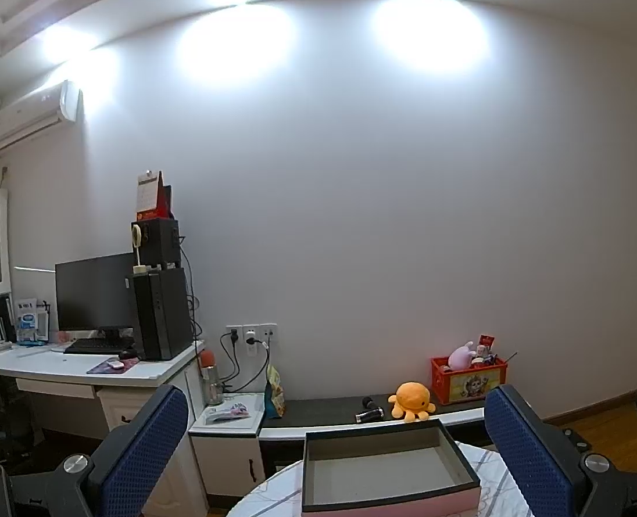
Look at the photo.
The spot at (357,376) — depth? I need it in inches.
64.3 inches.
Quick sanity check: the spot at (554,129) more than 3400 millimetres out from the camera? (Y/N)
N.
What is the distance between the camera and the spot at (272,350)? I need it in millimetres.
1644 millimetres.
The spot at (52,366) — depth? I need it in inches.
47.9 inches.
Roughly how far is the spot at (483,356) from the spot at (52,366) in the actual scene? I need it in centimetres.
199.8 centimetres.
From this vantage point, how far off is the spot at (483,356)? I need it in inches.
59.7 inches.
